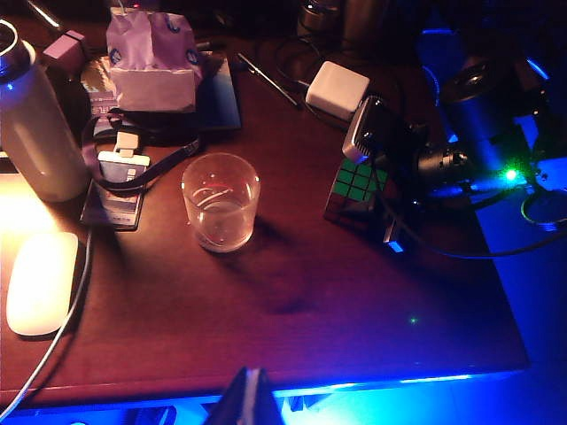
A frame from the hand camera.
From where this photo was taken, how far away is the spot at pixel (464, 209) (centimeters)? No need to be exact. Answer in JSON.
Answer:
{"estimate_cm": 55}
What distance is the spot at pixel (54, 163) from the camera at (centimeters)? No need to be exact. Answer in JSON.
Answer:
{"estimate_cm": 43}
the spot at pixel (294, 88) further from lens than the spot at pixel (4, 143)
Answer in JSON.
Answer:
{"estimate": true}
